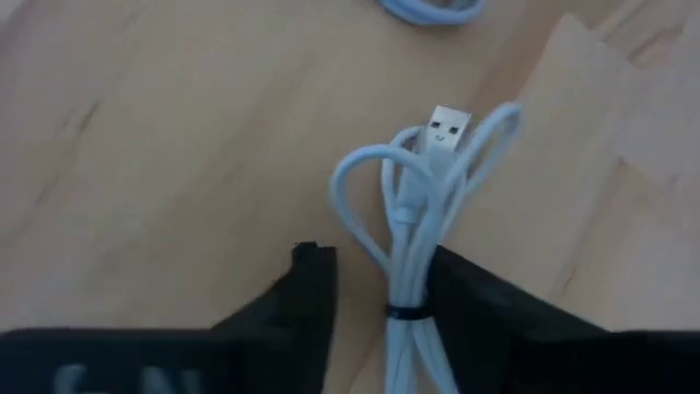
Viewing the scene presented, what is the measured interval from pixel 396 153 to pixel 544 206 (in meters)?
0.059

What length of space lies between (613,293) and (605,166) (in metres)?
0.045

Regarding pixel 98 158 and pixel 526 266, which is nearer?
pixel 98 158

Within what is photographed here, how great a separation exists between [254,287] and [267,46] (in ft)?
0.234

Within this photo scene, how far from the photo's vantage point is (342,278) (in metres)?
0.104

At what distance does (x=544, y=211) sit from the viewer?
119 mm

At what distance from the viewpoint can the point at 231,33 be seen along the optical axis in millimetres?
104

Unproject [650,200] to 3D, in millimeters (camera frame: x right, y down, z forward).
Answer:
(109, 0, 128)

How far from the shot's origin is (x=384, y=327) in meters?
0.106

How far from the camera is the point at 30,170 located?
0.094 metres

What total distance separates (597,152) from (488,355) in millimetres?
96

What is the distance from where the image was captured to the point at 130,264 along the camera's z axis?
0.098 m

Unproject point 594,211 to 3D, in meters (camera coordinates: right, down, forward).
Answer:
(0.086, 0.004, 0.124)

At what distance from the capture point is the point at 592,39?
125 millimetres

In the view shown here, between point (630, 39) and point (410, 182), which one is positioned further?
point (630, 39)

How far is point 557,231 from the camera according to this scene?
0.397 ft

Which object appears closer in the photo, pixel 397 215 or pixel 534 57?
pixel 397 215

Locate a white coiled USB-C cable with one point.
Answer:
[421, 208]
